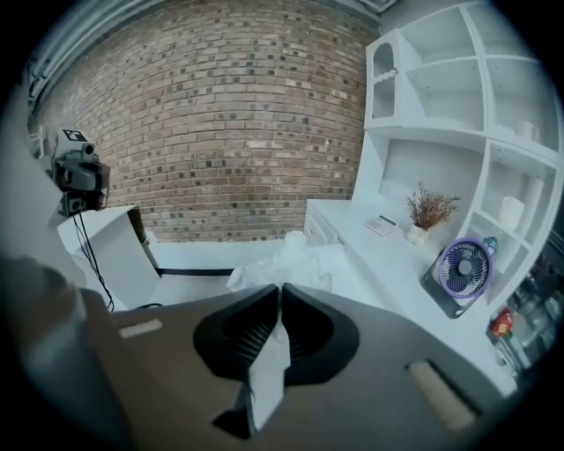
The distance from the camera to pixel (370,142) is 718 mm.
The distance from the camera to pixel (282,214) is 1026 mm.
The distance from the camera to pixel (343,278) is 453 mm.
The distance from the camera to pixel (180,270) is 1056 mm.
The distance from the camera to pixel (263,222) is 1033 mm.
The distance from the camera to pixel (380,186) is 889 mm.
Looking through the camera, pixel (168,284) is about 954 mm away.
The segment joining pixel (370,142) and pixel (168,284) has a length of 2023 mm.
